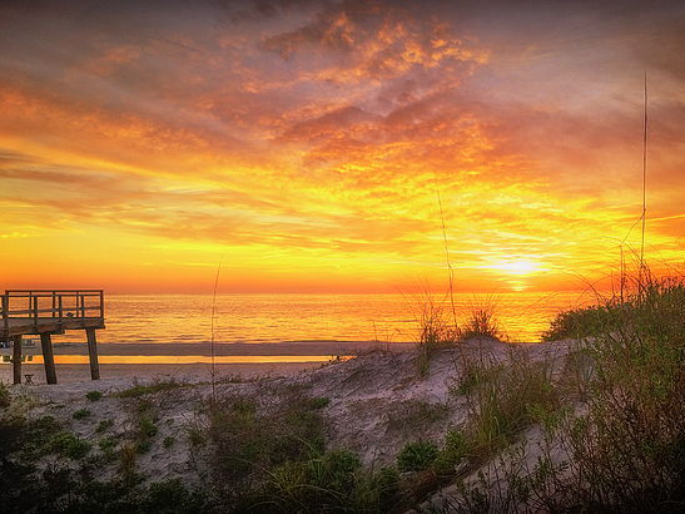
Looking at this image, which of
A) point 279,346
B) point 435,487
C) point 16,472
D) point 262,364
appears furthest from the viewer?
point 279,346

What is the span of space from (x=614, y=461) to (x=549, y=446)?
79 cm

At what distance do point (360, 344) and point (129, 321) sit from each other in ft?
123

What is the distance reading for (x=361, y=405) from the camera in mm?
8966

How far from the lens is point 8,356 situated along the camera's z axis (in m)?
35.6

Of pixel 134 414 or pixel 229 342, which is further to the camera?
pixel 229 342

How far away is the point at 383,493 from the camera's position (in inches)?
217

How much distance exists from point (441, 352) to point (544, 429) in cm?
520

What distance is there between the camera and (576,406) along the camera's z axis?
5.83 meters

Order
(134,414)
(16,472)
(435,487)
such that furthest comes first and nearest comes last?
(134,414) → (16,472) → (435,487)

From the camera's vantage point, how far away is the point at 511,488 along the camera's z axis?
405cm

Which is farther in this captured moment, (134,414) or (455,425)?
(134,414)

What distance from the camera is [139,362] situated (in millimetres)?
29746

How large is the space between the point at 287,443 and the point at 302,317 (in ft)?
181

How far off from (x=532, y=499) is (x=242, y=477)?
442 cm

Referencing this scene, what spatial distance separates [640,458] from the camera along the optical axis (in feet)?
11.9

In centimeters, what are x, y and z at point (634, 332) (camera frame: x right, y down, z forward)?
(318, 83, 541)

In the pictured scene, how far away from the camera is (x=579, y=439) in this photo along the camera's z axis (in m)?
4.19

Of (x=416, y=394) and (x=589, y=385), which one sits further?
(x=416, y=394)

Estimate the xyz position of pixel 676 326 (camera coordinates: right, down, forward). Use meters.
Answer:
(3.24, 0.68, 4.82)

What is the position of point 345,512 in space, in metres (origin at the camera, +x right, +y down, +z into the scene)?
(0.03, 2.80, 5.40)

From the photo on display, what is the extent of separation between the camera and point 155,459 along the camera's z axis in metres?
8.20

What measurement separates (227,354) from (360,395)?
23.8 metres
